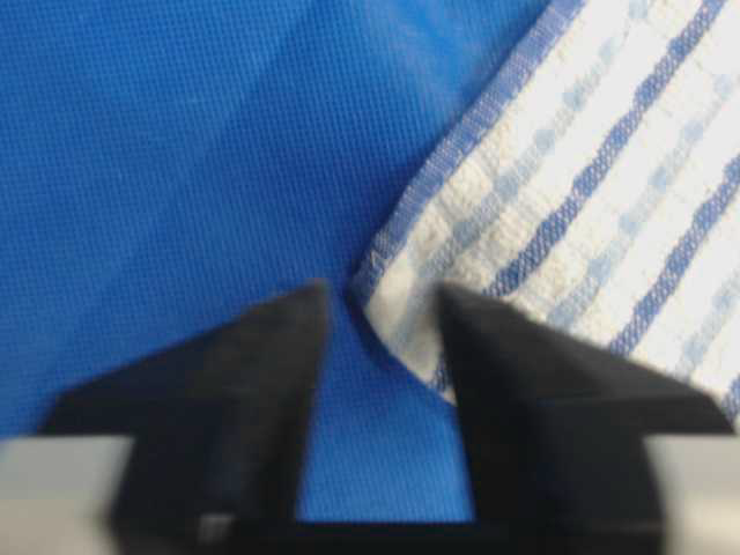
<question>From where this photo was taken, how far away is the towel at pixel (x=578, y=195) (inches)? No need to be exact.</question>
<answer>About 7 in.</answer>
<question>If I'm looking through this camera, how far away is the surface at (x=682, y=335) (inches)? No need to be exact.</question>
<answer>Estimated at 7 in.</answer>
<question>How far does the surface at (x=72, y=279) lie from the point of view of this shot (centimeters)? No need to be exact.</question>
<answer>Roughly 17 cm.</answer>
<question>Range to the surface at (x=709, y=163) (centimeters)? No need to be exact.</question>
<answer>That's 17 cm.</answer>
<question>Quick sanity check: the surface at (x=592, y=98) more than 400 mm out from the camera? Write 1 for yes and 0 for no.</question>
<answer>0</answer>
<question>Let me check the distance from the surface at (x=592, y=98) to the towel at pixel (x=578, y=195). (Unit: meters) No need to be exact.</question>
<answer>Looks like 0.02 m.</answer>
